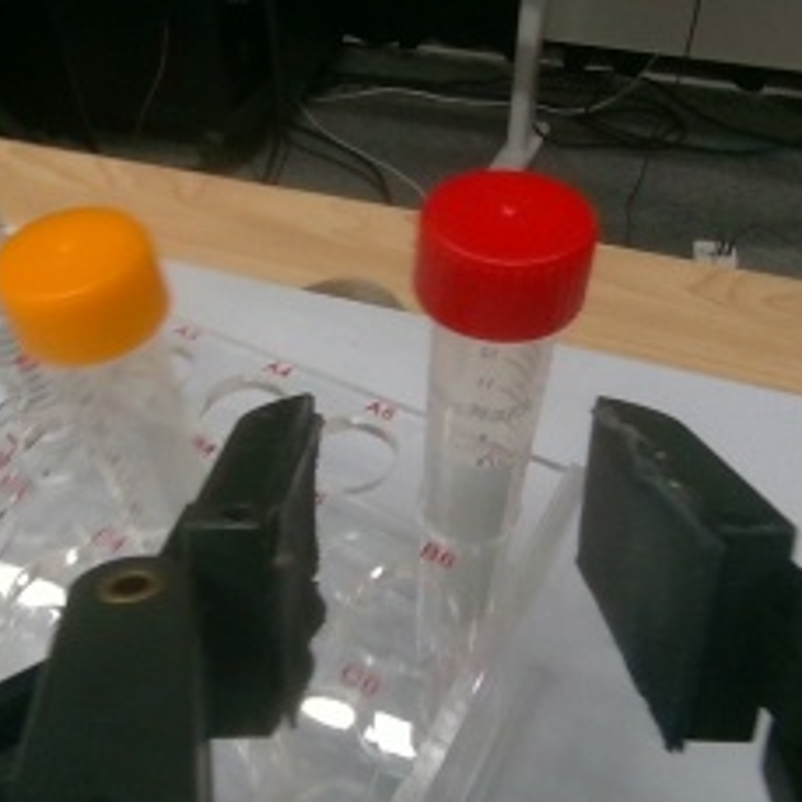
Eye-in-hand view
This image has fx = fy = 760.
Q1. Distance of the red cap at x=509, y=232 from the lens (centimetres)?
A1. ~8.5 centimetres

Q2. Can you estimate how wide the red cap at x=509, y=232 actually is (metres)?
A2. ~0.019 metres

